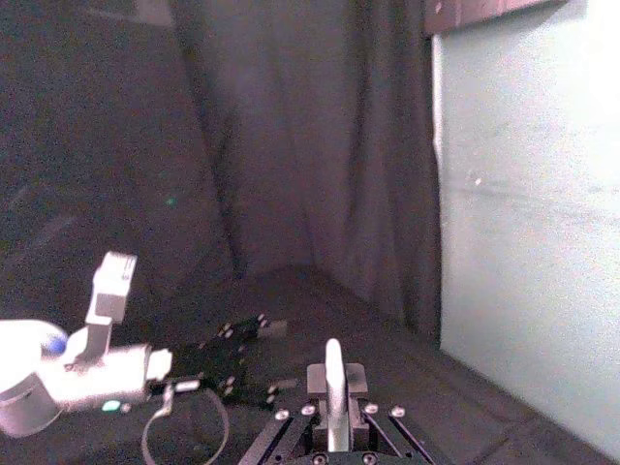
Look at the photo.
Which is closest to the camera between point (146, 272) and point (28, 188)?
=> Point (28, 188), I think.
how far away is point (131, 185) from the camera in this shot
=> Estimated at 71.7 centimetres.
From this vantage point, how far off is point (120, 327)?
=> The depth is 76.8 centimetres.
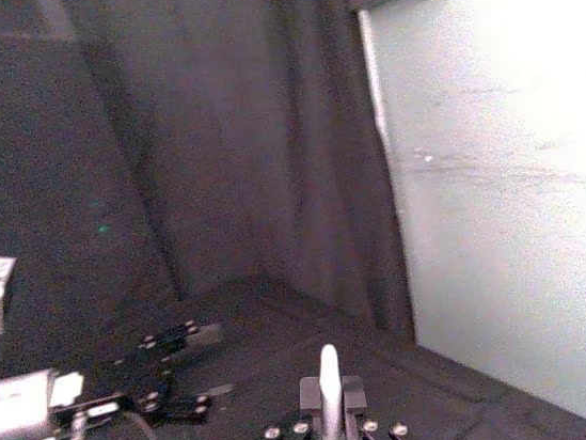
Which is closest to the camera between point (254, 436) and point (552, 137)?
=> Point (254, 436), I think.
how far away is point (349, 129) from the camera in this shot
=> Estimated at 83.4 centimetres.
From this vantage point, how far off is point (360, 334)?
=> The depth is 58.1 centimetres.
